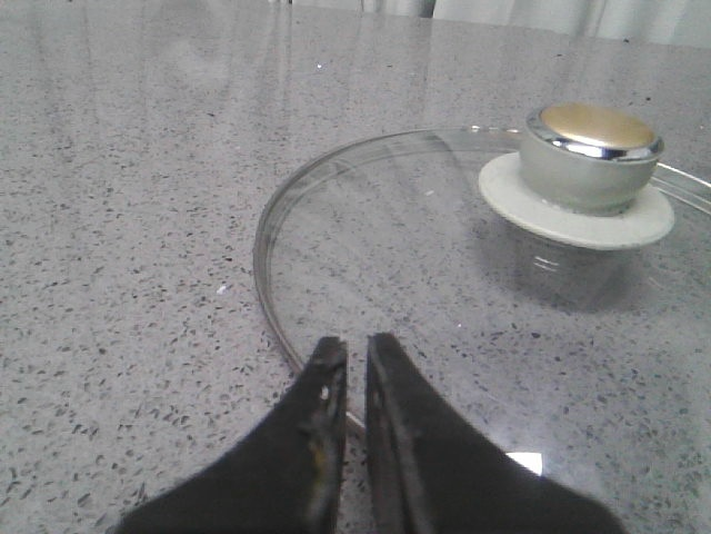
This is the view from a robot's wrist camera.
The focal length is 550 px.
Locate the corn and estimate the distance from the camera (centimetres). No corn in view, so I can't say.
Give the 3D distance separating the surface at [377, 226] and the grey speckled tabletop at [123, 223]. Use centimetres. roughly 10.9 cm
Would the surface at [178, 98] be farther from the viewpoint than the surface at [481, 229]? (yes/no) yes
